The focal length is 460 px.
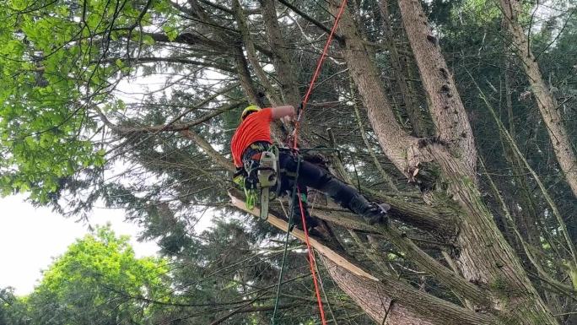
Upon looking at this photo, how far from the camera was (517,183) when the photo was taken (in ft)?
19.5

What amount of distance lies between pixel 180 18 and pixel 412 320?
3271 millimetres

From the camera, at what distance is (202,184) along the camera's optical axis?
723cm

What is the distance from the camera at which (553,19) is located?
889 centimetres

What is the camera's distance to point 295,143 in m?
3.94

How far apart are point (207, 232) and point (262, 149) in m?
5.66

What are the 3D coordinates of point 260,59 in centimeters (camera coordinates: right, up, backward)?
(-39, 143, -640)

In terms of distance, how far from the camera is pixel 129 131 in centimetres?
511

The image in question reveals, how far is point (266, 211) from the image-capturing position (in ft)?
11.9

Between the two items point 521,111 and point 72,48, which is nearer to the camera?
point 72,48

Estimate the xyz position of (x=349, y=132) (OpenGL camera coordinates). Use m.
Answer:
(0.93, 0.46, -6.98)

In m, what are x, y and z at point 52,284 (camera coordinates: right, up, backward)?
(-9.31, -4.83, -18.20)

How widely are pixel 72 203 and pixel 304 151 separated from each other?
16.1 ft

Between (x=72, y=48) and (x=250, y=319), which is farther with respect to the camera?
(x=250, y=319)

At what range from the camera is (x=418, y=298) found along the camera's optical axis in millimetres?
2941

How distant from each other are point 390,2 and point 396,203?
4809 millimetres

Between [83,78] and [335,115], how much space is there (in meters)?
4.09

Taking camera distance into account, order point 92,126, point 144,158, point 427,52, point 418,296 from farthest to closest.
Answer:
1. point 144,158
2. point 92,126
3. point 427,52
4. point 418,296

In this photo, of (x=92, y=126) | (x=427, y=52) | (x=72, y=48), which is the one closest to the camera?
(x=72, y=48)

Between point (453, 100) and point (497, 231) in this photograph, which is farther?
point (453, 100)

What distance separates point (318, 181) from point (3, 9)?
9.00 feet

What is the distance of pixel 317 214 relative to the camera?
3725mm

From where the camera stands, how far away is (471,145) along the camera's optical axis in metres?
3.79
